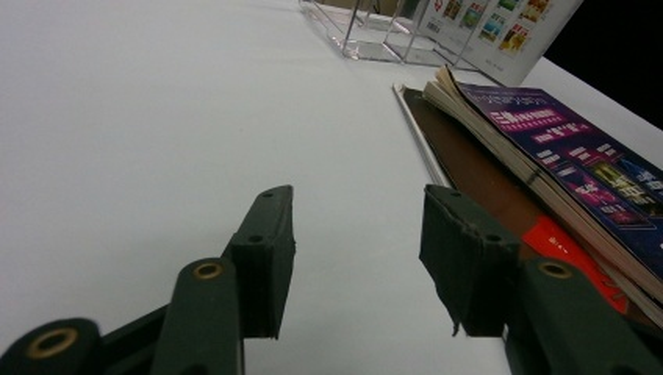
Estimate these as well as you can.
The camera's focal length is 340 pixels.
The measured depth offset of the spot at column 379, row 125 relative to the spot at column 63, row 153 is 10.8 centimetres.
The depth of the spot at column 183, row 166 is 18.2 centimetres.
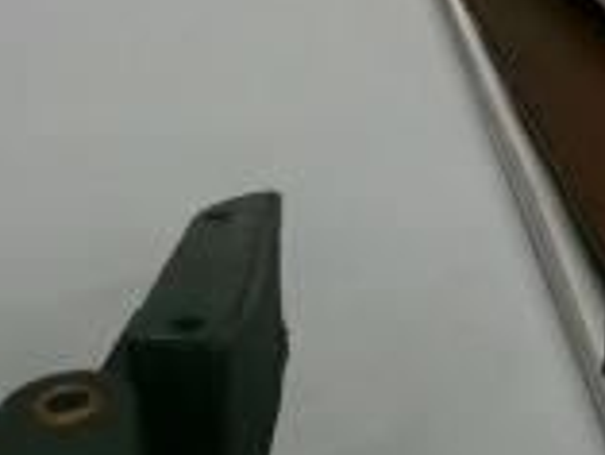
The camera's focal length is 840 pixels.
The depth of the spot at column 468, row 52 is 22.6 centimetres.
